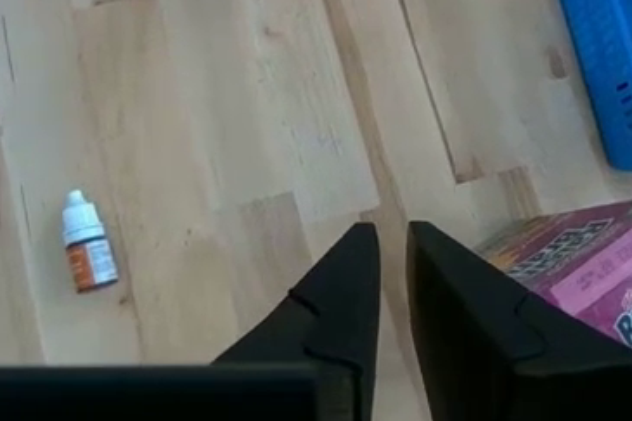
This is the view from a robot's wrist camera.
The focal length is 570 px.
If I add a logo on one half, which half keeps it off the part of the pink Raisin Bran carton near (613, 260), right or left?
left
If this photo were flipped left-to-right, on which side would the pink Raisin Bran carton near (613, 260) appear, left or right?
left
